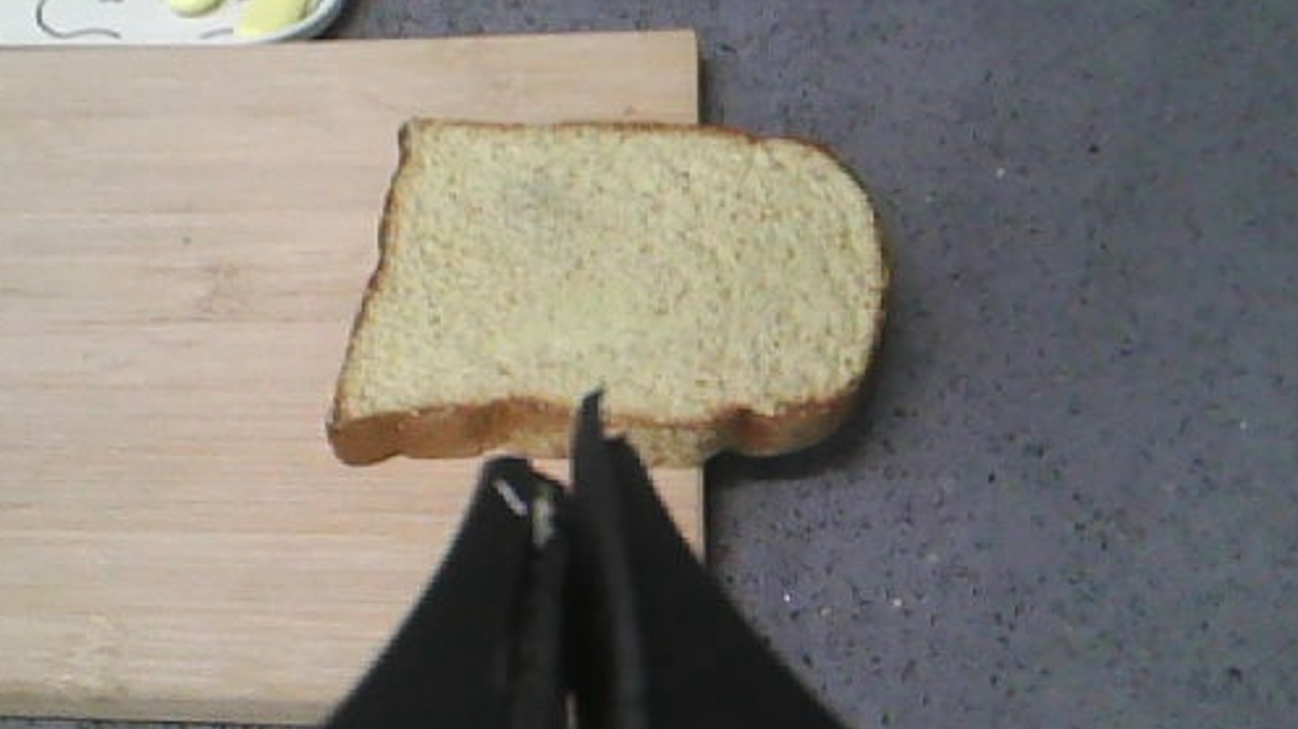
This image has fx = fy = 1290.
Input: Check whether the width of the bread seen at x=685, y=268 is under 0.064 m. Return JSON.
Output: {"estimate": false}
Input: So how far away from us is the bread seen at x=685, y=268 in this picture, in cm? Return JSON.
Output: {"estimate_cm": 35.0}
